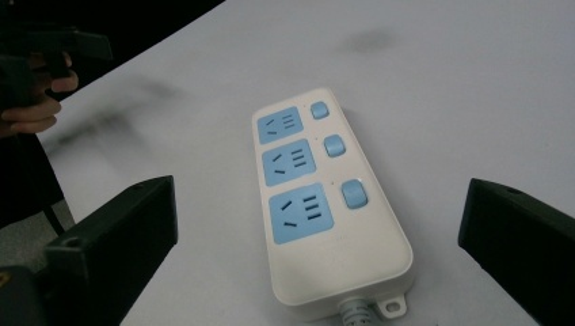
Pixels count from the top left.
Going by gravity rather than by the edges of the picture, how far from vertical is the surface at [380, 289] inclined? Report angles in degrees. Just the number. 6
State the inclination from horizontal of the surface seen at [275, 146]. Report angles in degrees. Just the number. 0
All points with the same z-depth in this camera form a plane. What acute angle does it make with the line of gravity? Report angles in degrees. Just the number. 44
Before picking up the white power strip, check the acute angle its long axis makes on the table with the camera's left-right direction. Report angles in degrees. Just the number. 80
